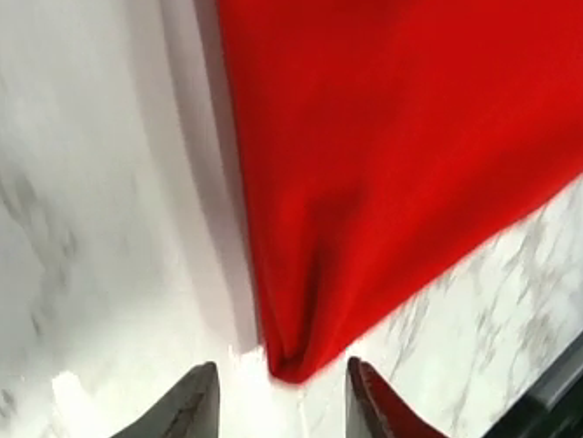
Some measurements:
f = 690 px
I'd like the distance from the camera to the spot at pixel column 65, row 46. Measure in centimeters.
13.3
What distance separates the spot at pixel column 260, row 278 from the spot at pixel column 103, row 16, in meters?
0.074
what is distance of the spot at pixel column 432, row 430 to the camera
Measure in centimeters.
10.4
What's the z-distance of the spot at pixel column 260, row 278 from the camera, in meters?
0.178
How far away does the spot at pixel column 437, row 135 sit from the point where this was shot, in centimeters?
18.4
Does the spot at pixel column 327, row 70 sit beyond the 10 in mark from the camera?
nope
